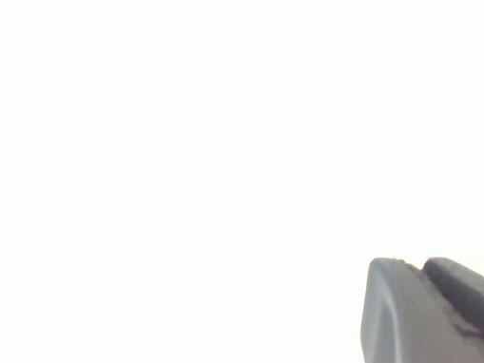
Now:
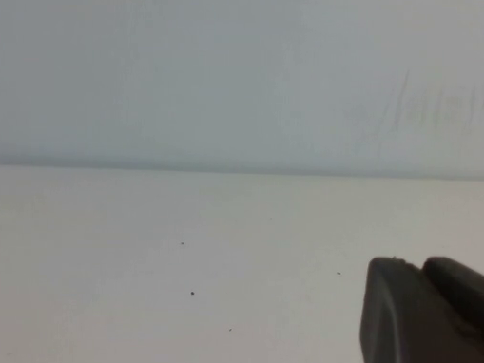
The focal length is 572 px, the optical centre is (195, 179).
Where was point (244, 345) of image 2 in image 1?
out of view
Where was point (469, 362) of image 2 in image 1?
on the gripper
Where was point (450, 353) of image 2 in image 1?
on the gripper
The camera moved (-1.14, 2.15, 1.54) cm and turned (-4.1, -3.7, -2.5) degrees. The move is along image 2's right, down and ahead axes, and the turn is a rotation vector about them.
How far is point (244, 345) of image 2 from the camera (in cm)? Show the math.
In image 1: out of view, so can't triangulate
Depth by eye ≈ 48.0 cm
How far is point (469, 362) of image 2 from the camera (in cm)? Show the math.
In image 1: it moves with the camera, so can't triangulate
Depth by eye ≈ 6.4 cm
